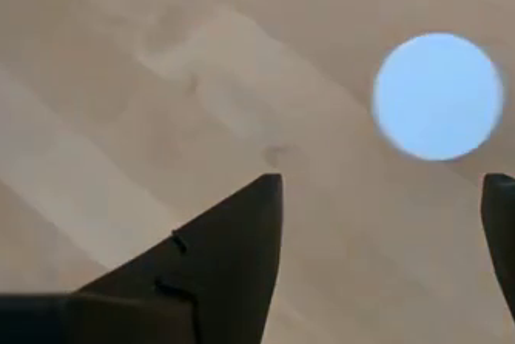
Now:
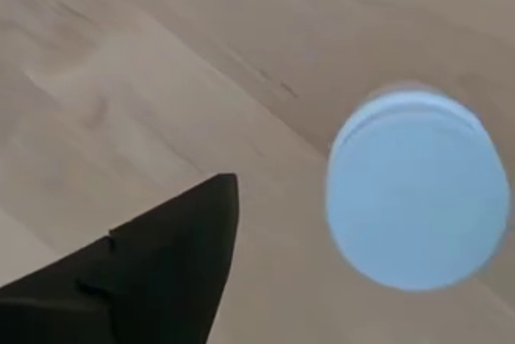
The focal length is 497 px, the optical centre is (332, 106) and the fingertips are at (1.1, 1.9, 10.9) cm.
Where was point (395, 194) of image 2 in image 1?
[423, 90]
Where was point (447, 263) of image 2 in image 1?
[460, 136]
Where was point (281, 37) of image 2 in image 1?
[331, 16]
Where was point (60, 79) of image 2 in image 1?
[163, 60]
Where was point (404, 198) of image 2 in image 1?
[429, 93]
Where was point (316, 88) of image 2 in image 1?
[359, 53]
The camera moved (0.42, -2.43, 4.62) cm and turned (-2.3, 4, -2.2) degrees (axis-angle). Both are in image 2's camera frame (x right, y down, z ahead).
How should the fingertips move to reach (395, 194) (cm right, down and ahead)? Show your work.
Same point in image 1: (423, 90)
Lens distortion: small
Without the rotation = (423, 90) rotated by (2.3, -4, 2.2) degrees = (389, 73)
Parallax in y = 73 − 194 = -121 px
Pixels from centre = 73 − 106 = -33 px
Depth = (focal length × move down − pixels from centre × move ahead) ÷ parallax = (497 × (-2.43) − (-33) × 4.62) ÷ (-121) = (-1207.71 − (-152.46)) ÷ (-121) = -1055.25 ÷ (-121) = 8.7 cm
Right of the camera = (x − centre x) × depth ÷ focal length = (395 − 332) × 8.7 ÷ 497 = 1.1 cm
Down from the camera = (y − centre y) × depth ÷ focal length = (194 − 106) × 8.7 ÷ 497 = 1.5 cm
From the fingertips = (right, down, depth) − fingertips = (1.1, 1.5, 8.7) − (1.1, 1.9, 10.9) = (0.0, -0.4, -2.2) cm
Is that point where the fingertips would close? maybe
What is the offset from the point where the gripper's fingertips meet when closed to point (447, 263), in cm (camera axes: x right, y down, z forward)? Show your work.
Same point in image 1: (460, 136)
Lens distortion: small
Without the rotation = (460, 136) rotated by (2.3, -4, 2.2) degrees = (423, 120)
Parallax in y = 120 − 263 = -143 px
Pixels from centre = 120 − 106 = 14 px
Depth = (focal length × move down − pixels from centre × move ahead) ÷ parallax = (497 × (-2.43) − 14 × 4.62) ÷ (-143) = (-1207.71 − 64.68) ÷ (-143) = -1272.39 ÷ (-143) = 8.9 cm
Right of the camera = (x − centre x) × depth ÷ focal length = (447 − 332) × 8.9 ÷ 497 = 2.1 cm
Down from the camera = (y − centre y) × depth ÷ focal length = (263 − 106) × 8.9 ÷ 497 = 2.8 cm
From the fingertips = (right, down, depth) − fingertips = (2.1, 2.8, 8.9) − (1.1, 1.9, 10.9) = (1.0, 0.9, -2.0) cm
Is that point where the fingertips would close? yes
